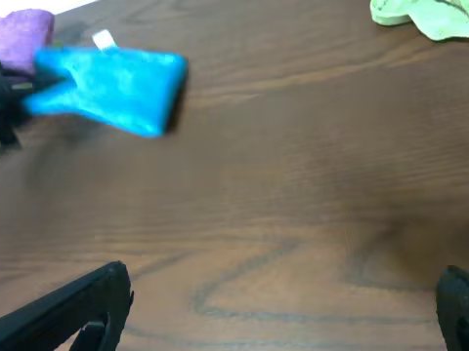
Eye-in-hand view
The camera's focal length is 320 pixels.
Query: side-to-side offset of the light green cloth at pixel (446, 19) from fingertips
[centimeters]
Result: right by 16.9
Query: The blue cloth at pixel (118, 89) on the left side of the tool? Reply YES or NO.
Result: YES
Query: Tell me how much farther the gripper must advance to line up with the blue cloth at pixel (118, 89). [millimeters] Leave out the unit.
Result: 303
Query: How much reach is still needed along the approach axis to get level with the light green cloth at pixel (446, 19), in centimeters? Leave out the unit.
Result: 29.0
